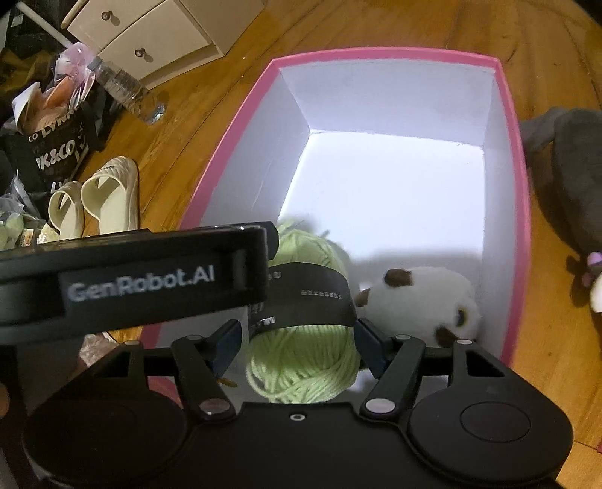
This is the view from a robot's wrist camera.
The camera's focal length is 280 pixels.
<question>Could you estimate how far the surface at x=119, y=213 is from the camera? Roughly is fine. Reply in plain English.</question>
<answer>In camera coordinates, the surface at x=119, y=213 has a depth of 38 centimeters.</answer>
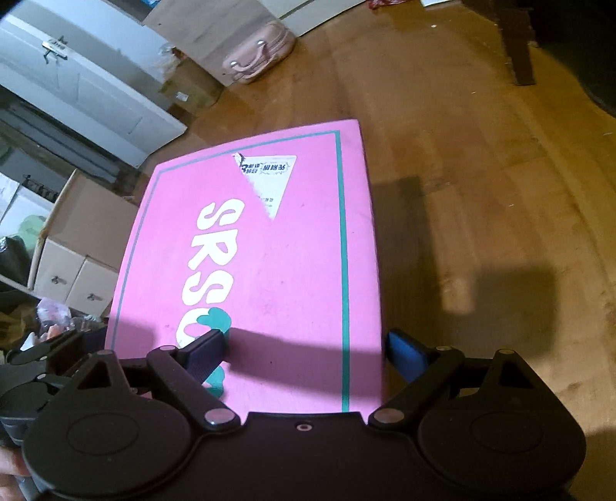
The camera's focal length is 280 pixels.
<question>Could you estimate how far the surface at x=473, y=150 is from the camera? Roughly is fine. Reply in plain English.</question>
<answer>In camera coordinates, the surface at x=473, y=150 has a depth of 26 centimeters.</answer>
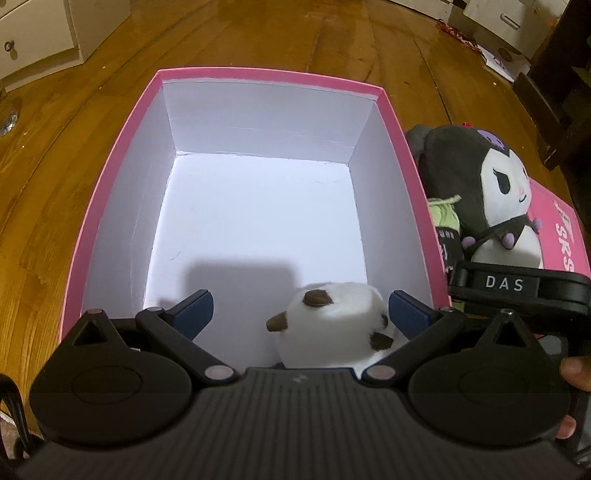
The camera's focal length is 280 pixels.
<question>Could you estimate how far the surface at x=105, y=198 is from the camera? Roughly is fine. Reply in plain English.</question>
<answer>In camera coordinates, the surface at x=105, y=198 has a depth of 13 centimeters.</answer>
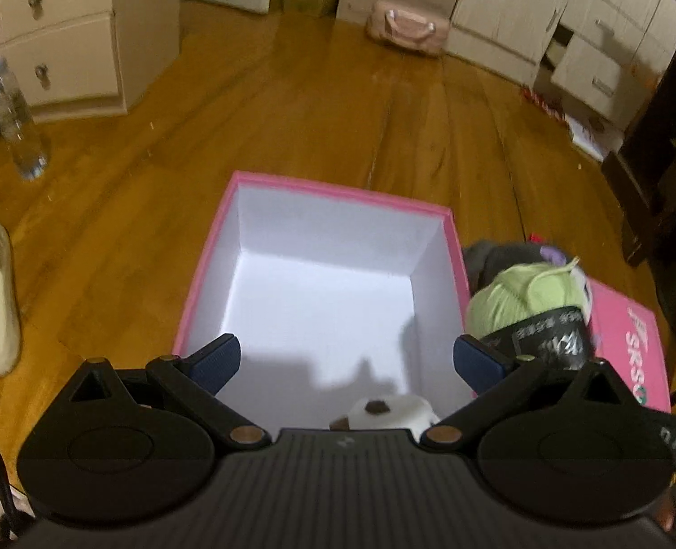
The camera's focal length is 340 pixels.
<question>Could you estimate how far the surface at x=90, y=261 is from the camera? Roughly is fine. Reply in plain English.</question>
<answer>In camera coordinates, the surface at x=90, y=261 has a depth of 31 centimeters.</answer>
